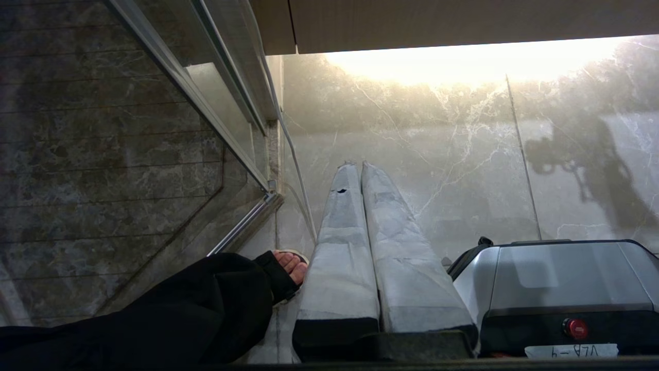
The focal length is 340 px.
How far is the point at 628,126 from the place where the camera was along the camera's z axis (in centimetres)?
73.2

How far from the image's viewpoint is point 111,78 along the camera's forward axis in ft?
2.410

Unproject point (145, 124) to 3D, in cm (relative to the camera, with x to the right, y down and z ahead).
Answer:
(-37.9, -13.6, 70.9)

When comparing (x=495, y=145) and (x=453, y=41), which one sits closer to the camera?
(x=453, y=41)

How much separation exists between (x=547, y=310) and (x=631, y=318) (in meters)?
0.107

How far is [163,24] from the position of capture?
0.894 feet

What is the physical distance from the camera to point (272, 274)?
0.583 m

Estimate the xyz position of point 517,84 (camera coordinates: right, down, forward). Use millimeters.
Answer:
(446, -241, 761)

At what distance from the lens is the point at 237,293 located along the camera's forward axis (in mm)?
515

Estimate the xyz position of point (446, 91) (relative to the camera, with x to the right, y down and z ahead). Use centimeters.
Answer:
(28.0, -22.2, 76.0)

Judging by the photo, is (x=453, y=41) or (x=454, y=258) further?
(x=454, y=258)

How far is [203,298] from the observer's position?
0.471 metres

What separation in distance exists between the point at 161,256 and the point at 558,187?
818mm

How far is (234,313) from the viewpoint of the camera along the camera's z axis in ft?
1.636

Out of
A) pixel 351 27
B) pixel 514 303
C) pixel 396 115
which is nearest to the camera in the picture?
pixel 514 303

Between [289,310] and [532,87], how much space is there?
0.729 m

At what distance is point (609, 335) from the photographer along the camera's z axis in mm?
410

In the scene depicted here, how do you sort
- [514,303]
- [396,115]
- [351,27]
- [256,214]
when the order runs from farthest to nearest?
[396,115]
[256,214]
[351,27]
[514,303]

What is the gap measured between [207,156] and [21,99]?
42.5cm

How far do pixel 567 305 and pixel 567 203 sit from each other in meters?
0.355

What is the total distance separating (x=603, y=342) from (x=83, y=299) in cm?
80.8

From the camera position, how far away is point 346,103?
29.85 inches
